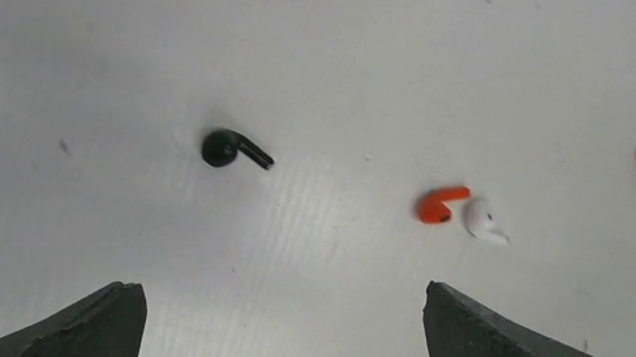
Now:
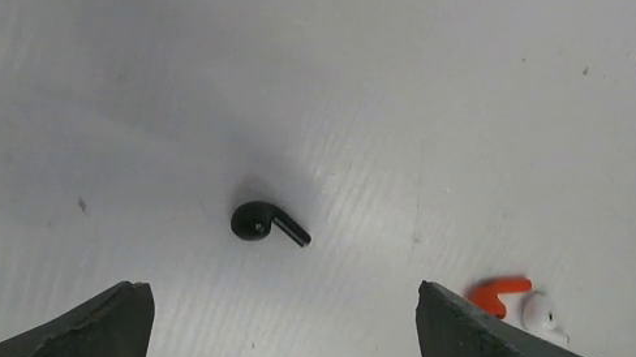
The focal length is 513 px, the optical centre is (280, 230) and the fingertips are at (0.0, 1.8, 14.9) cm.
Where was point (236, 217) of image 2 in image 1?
[206, 145]
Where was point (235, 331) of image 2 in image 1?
[215, 254]
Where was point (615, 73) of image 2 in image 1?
[513, 1]
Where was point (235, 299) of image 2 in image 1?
[212, 222]
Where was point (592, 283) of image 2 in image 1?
[521, 186]
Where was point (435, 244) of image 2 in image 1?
[384, 161]
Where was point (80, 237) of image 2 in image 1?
[64, 179]
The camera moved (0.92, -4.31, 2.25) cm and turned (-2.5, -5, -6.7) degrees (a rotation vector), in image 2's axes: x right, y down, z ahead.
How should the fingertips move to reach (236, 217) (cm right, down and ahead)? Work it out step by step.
Match in image 1: (206, 145)
Lens distortion: small
Without the rotation = (206, 145) rotated by (2.5, 5, 6.7) degrees = (262, 117)
Shift in y = 117 - 217 = -100 px
Pixels from centre = 117 - 230 = -113 px
Depth = (focal length * move down - pixels from centre * move ahead) / shift = (513 * (-4.31) - (-113) * 2.25) / (-100) = (-2211.03 - (-254.25)) / (-100) = -1956.78 / (-100) = 19.6 cm
Right of the camera = (x - centre x) * depth / focal length = (236 - 280) * 19.6 / 513 = -1.7 cm
Down from the camera = (y - centre y) * depth / focal length = (217 - 230) * 19.6 / 513 = -0.5 cm
From the fingertips = (right, down, depth) - fingertips = (-1.7, -0.5, 19.6) - (0.0, 1.8, 14.9) = (-1.7, -2.3, 4.7) cm
Between the fingers? no
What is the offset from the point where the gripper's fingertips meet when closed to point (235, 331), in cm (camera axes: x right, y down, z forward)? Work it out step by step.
Match in image 1: (215, 254)
Lens distortion: small
Without the rotation = (215, 254) rotated by (2.5, 5, 6.7) degrees = (259, 226)
Shift in y = 226 - 331 = -105 px
Pixels from centre = 226 - 230 = -4 px
Depth = (focal length * move down - pixels from centre * move ahead) / shift = (513 * (-4.31) - (-4) * 2.25) / (-105) = (-2211.03 - (-9)) / (-105) = -2202.03 / (-105) = 21.0 cm
Right of the camera = (x - centre x) * depth / focal length = (235 - 280) * 21.0 / 513 = -1.8 cm
Down from the camera = (y - centre y) * depth / focal length = (331 - 230) * 21.0 / 513 = 4.1 cm
From the fingertips = (right, down, depth) - fingertips = (-1.8, 4.1, 21.0) - (0.0, 1.8, 14.9) = (-1.8, 2.3, 6.1) cm
Between the fingers? no
